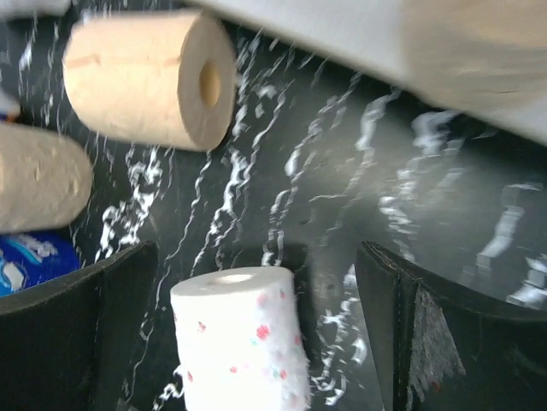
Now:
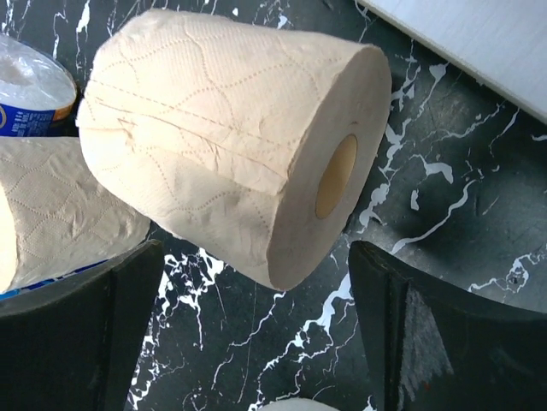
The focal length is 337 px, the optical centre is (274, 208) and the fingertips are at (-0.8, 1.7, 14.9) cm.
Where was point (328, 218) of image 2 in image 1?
[211, 110]
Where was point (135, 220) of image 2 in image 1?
[80, 182]
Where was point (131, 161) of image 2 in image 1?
[99, 75]
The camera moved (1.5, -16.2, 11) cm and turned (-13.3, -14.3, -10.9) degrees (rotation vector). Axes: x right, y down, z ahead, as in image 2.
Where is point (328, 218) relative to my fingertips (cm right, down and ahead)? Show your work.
Same point in image 1: (211, 110)
Lens distortion: small
With the camera's turn undone = (211, 110) rotated by (13.3, 14.3, 10.9) degrees = (323, 15)
Shift in y = 15 - 218 = -203 px
Pixels from centre = 15 - 208 = -193 px
Depth = (focal length * move down - pixels from centre * move ahead) / shift = (337 * (-16.2) - (-193) * 11) / (-203) = (-5459.4 - (-2123)) / (-203) = -3336.4 / (-203) = 16.4 cm
Right of the camera = (x - centre x) * depth / focal length = (328 - 274) * 16.4 / 337 = 2.6 cm
Down from the camera = (y - centre y) * depth / focal length = (218 - 208) * 16.4 / 337 = 0.5 cm
Offset = (right, down, depth) - fingertips = (2.6, 0.5, 16.4) - (-0.8, 1.7, 14.9) = (3.4, -1.2, 1.5) cm
Is that point where the fingertips would close? no
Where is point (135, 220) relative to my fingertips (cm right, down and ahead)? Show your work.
Same point in image 1: (80, 182)
Lens distortion: small
With the camera's turn undone = (80, 182) rotated by (13.3, 14.3, 10.9) degrees = (187, 80)
Shift in y = 80 - 220 = -140 px
Pixels from centre = 80 - 208 = -128 px
Depth = (focal length * move down - pixels from centre * move ahead) / shift = (337 * (-16.2) - (-128) * 11) / (-140) = (-5459.4 - (-1408)) / (-140) = -4051.4 / (-140) = 28.9 cm
Right of the camera = (x - centre x) * depth / focal length = (135 - 274) * 28.9 / 337 = -11.9 cm
Down from the camera = (y - centre y) * depth / focal length = (220 - 208) * 28.9 / 337 = 1.0 cm
Offset = (right, down, depth) - fingertips = (-11.9, 1.0, 28.9) - (-0.8, 1.7, 14.9) = (-11.1, -0.7, 14.0) cm
Is that point where the fingertips would close? no
